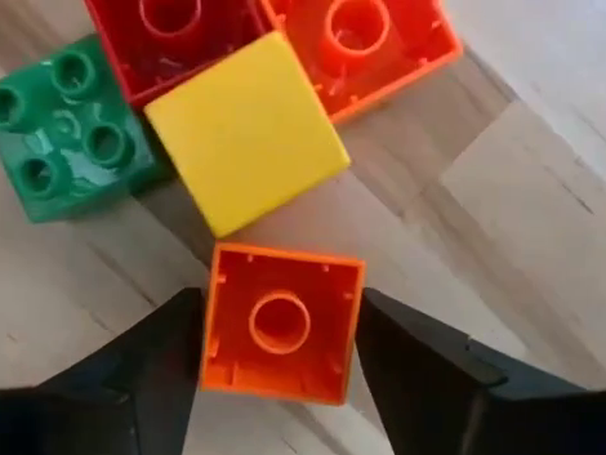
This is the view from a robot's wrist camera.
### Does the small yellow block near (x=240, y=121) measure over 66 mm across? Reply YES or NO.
NO

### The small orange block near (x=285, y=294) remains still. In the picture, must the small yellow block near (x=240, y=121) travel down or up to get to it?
Down

